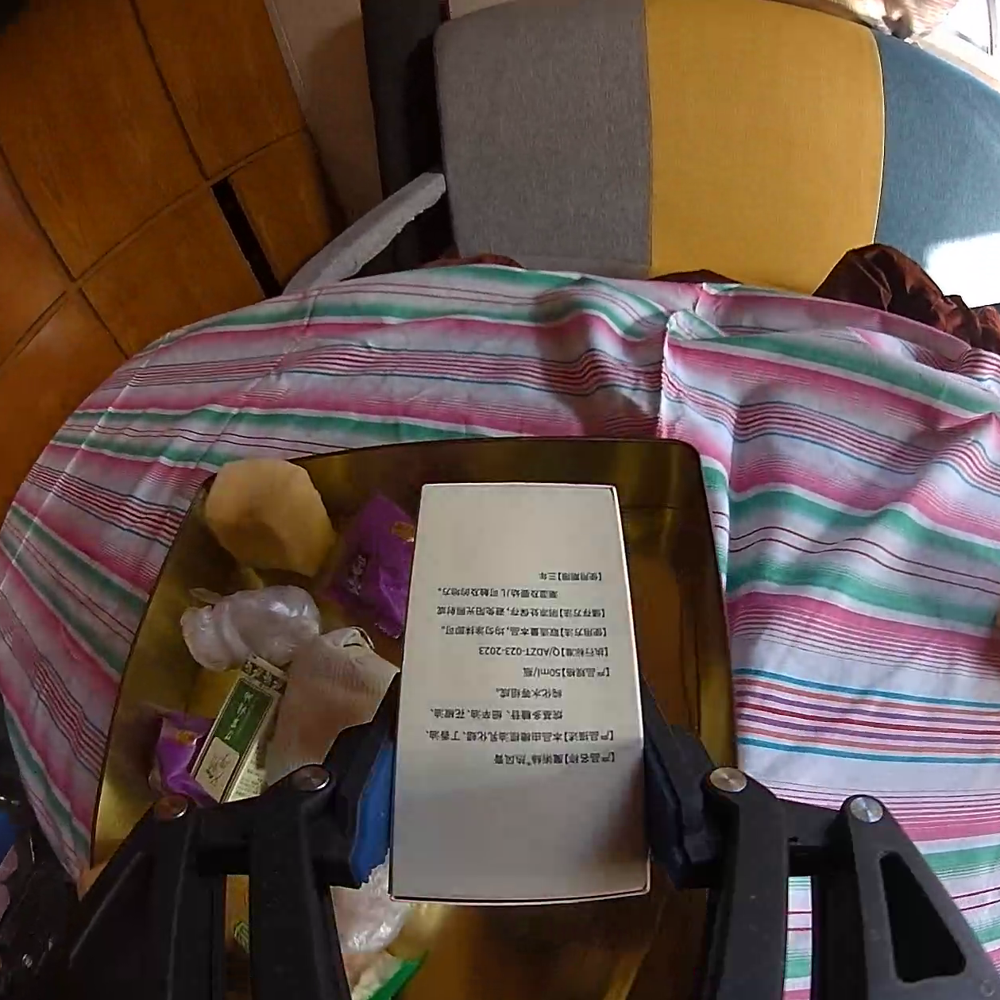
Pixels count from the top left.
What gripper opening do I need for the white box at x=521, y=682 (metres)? Best guess: 0.050 m.
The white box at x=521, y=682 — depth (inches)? The depth is 3.8 in.
